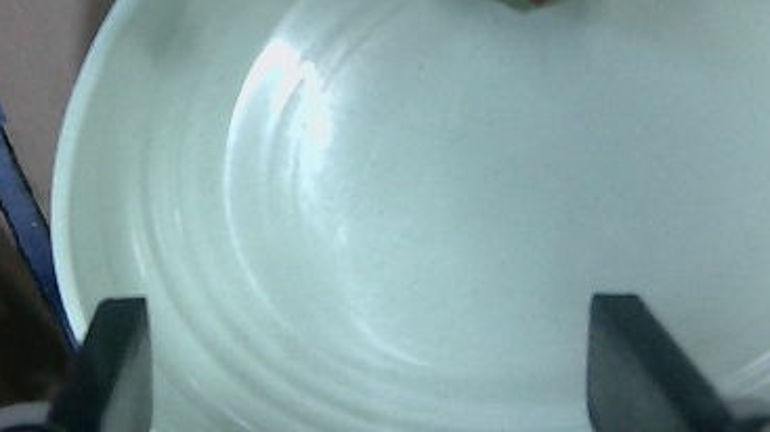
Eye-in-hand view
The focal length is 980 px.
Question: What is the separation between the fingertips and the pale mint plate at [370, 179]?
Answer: 0.046 metres.

